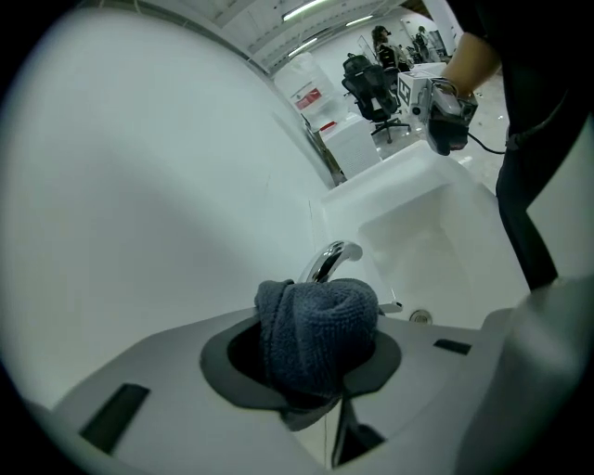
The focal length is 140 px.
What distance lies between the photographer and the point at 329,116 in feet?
2.269

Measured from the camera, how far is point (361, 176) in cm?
50.0

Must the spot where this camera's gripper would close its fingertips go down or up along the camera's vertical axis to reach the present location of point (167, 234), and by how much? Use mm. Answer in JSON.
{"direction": "up", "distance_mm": 57}

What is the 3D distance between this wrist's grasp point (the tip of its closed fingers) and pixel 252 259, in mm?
153

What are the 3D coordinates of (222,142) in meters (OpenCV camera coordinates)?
(-0.177, -0.225, 0.273)

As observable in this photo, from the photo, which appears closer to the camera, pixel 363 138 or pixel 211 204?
pixel 211 204

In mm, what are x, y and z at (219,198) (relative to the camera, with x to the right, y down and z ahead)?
(-134, -66, 222)

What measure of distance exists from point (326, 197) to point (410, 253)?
388 mm

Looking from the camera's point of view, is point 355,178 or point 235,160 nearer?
point 235,160

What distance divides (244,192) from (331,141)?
2.586 ft

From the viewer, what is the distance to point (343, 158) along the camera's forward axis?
83.8 centimetres

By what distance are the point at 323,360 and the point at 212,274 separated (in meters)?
0.168

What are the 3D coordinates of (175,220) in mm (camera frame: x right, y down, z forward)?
(-157, -21, 148)

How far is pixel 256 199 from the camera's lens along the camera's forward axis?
0.309 meters

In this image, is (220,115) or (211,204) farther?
(220,115)

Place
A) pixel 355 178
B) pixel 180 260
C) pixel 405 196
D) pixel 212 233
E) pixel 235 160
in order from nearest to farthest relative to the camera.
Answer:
pixel 180 260 < pixel 212 233 < pixel 235 160 < pixel 405 196 < pixel 355 178

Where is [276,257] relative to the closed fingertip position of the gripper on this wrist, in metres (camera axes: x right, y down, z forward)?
(-0.052, -0.010, 0.180)

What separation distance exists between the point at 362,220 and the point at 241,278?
0.409 metres

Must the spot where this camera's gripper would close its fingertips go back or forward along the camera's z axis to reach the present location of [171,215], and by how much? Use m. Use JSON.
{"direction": "forward", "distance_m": 0.035}

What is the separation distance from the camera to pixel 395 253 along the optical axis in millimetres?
416

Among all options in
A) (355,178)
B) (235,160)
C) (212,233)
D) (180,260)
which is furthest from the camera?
(355,178)

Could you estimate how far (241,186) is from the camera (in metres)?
0.280

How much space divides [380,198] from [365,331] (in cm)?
48.4

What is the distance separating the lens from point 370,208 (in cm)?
44.3

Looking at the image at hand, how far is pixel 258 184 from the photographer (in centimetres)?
33.8

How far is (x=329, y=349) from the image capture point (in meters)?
0.060

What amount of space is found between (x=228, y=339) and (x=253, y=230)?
22.2 cm
